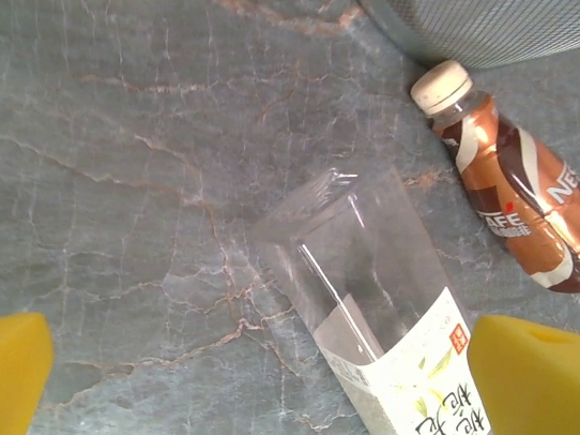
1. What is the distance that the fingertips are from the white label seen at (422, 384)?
139mm
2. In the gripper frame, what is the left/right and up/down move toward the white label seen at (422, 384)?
76mm to the right and 98mm down
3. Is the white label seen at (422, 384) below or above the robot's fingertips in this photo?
below
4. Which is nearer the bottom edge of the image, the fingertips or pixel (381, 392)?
pixel (381, 392)
